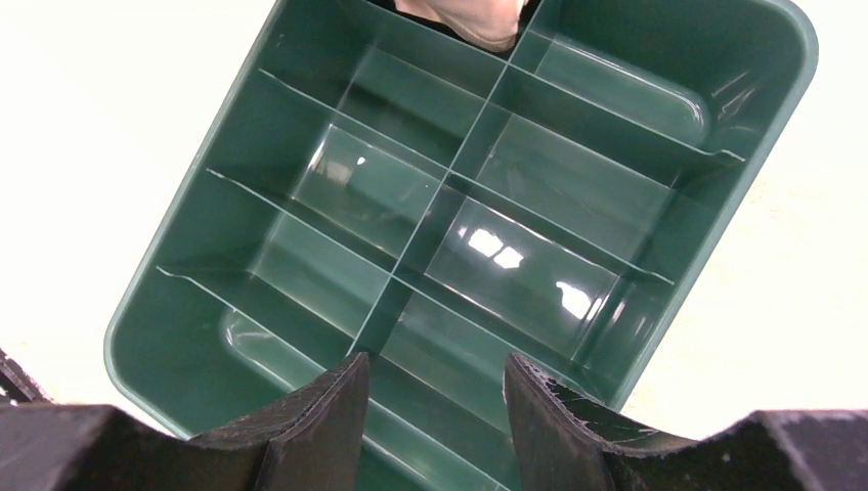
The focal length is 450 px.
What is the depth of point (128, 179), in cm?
33.6
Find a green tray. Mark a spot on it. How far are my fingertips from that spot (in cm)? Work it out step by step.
Where the fingertips would meet: at (434, 360), depth ≈ 14.6 cm
Green tray: at (453, 205), depth ≈ 26.8 cm
Ahead = object depth - fingertip depth = 26.8 - 14.6 = 12.2 cm
Right of the fingertips ≈ 1.0 cm
Down from the fingertips ≈ -6.4 cm
Total distance = √(ahead² + right² + down²) = √(12.2² + 1.0² + (-6.4)²) = 13.8 cm
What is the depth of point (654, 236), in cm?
25.1
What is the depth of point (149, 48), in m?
0.339
